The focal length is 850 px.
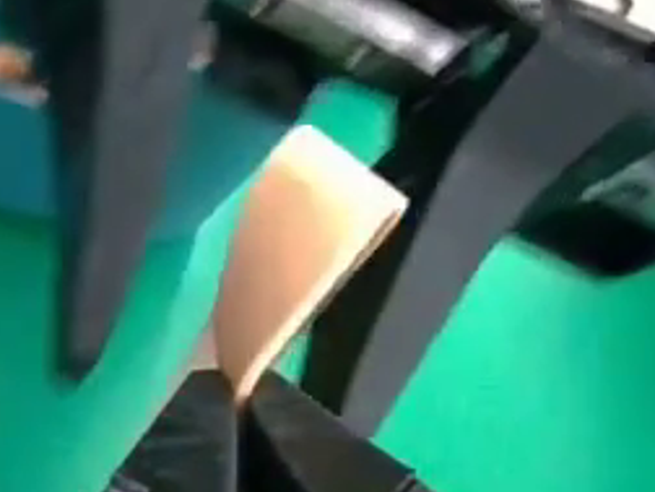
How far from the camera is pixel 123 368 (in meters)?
0.31

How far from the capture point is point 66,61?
0.12m

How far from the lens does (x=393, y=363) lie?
126 millimetres

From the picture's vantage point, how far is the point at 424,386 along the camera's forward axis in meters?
0.38

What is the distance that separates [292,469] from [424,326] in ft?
0.18

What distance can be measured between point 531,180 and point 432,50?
1.25 inches

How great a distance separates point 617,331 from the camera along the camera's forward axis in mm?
465

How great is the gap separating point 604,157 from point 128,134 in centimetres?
7.7

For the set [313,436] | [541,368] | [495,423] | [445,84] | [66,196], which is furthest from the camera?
[541,368]

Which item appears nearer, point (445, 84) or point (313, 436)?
point (313, 436)

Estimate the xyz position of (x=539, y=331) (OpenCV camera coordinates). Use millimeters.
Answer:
(99, 42, 437)

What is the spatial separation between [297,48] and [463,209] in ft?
0.16

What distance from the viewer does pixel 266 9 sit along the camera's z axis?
149mm

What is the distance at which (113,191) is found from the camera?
10.8cm

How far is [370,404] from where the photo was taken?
0.12 m

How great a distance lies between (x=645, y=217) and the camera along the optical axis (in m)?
0.18

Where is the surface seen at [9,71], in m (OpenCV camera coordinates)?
(-0.099, -0.055, 0.253)

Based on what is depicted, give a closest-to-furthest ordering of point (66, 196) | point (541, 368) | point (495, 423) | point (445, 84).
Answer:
point (66, 196) < point (445, 84) < point (495, 423) < point (541, 368)

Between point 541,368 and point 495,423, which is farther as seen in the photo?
point 541,368

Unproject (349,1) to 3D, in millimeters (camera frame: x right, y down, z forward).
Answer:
(3, -41, 147)
